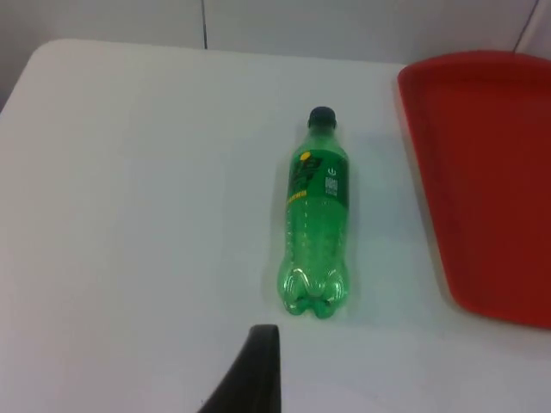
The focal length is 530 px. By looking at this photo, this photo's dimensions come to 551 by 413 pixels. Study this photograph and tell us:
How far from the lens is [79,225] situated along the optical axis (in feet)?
1.669

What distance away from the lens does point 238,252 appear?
0.502 metres

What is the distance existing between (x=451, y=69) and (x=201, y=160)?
336 millimetres

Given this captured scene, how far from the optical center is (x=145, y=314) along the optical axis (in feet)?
1.504

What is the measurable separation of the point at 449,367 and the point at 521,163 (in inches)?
10.58

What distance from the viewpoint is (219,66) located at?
669 mm

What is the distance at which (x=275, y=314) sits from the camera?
466mm

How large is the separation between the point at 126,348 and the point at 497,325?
1.057 feet

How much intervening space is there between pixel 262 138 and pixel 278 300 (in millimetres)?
206

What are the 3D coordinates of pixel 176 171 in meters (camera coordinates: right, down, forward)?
(-0.109, -0.047, 0.558)

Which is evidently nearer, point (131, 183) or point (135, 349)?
point (135, 349)

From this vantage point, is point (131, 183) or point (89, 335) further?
point (131, 183)

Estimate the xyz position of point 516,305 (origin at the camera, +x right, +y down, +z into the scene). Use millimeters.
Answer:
(216, 82, 483)

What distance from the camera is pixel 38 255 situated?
1.594ft

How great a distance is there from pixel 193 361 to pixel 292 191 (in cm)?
17.6

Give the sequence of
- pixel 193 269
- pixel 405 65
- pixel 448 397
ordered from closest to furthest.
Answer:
pixel 448 397
pixel 193 269
pixel 405 65

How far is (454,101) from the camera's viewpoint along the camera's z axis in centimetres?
65.2

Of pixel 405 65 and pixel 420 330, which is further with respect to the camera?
pixel 405 65

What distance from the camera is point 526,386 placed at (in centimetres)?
44.2

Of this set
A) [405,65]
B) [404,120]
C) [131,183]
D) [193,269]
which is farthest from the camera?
[405,65]

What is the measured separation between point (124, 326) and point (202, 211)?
0.137m

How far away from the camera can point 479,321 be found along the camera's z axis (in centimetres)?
47.6

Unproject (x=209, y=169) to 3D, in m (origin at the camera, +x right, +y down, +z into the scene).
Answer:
(-0.074, -0.049, 0.563)
